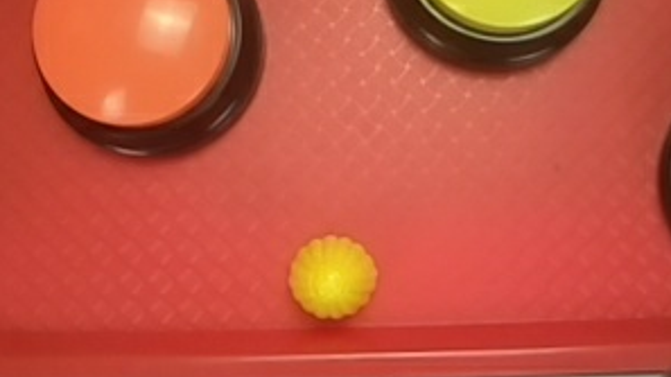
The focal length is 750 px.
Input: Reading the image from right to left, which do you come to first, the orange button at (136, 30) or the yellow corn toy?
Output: the yellow corn toy
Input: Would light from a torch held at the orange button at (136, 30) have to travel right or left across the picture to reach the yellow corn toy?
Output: right
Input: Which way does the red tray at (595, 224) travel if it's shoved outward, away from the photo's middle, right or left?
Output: right
